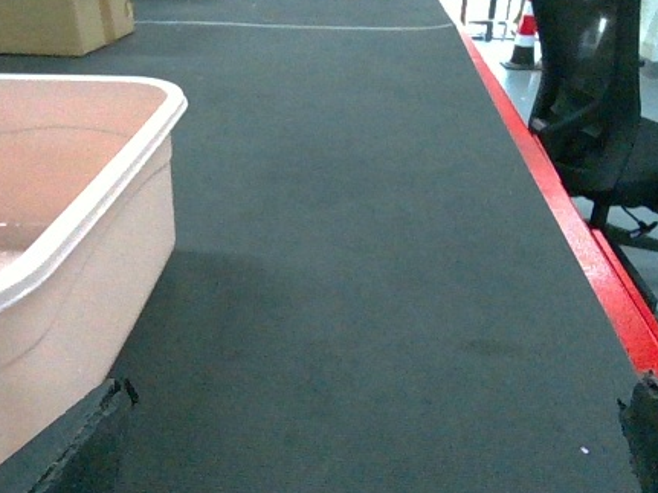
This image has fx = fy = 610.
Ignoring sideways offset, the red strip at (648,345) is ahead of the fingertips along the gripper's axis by 28.6 cm.
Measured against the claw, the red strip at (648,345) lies right.
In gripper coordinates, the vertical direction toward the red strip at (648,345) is down.
